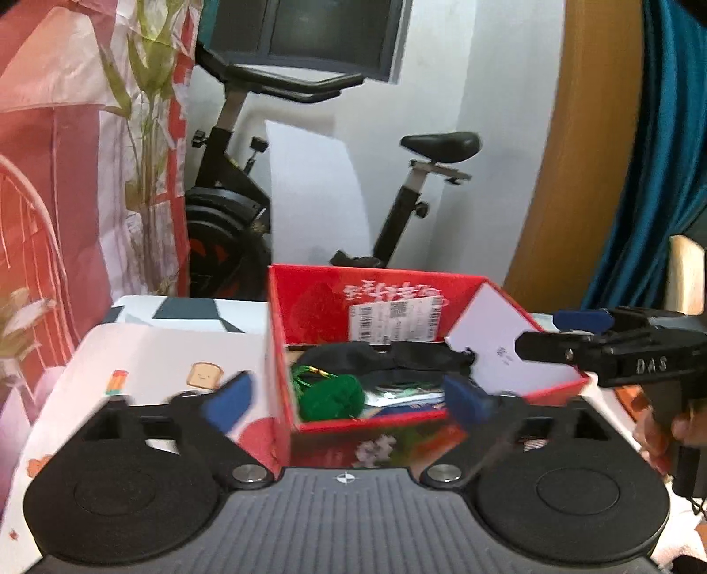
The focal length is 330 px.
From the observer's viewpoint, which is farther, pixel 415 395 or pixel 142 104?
pixel 142 104

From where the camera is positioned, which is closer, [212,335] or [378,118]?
[212,335]

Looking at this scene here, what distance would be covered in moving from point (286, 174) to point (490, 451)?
0.893m

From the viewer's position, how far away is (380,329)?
44.4cm

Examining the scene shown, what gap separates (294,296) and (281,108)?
914 mm

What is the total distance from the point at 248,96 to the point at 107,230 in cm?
81.4

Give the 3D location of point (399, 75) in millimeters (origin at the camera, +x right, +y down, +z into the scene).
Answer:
(188, -820, 1000)

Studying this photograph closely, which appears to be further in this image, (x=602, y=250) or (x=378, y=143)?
(x=378, y=143)

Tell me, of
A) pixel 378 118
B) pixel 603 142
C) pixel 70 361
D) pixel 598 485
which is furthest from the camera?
pixel 378 118

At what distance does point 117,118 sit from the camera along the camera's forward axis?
1.159 feet

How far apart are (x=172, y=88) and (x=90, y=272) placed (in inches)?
16.80

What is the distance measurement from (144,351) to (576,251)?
40.10 inches

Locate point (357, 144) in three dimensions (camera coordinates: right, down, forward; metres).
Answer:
(0.034, -0.561, 1.110)

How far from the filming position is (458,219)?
114.5 centimetres

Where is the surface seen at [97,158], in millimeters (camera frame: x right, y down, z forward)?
(-351, -198, 332)

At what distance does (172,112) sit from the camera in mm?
553

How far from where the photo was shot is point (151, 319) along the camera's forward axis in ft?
1.439

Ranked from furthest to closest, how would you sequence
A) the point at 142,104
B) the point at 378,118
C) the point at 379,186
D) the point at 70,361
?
1. the point at 379,186
2. the point at 378,118
3. the point at 142,104
4. the point at 70,361

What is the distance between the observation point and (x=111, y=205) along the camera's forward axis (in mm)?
406

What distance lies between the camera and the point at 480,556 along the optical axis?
0.122 feet

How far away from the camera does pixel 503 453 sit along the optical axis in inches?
2.53

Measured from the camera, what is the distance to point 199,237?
888 millimetres

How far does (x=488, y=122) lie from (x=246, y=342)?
1.021 m
